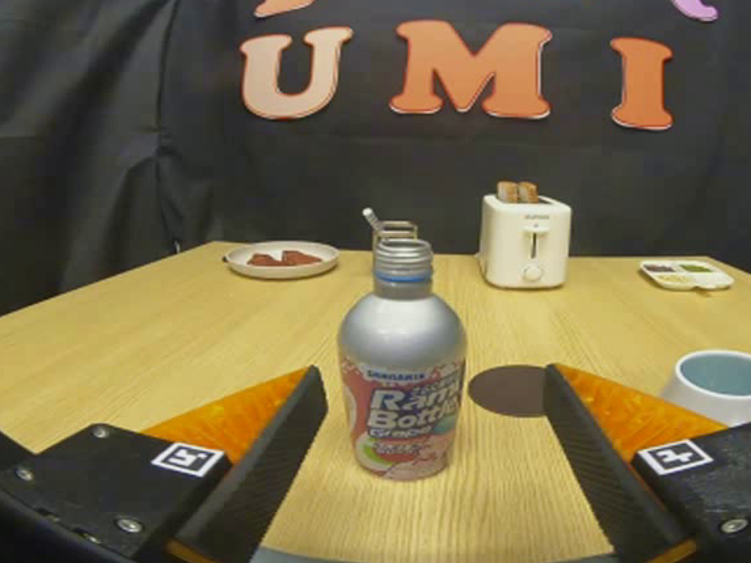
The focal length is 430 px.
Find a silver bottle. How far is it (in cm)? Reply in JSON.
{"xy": [401, 376], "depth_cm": 18.7}
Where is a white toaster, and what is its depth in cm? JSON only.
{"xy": [526, 238], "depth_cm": 59.3}
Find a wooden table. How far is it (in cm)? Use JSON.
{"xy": [125, 345], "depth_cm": 35.1}
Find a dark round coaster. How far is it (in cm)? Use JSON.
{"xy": [507, 390], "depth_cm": 32.2}
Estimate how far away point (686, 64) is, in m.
0.73
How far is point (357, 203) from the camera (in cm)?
88.3
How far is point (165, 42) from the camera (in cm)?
87.2
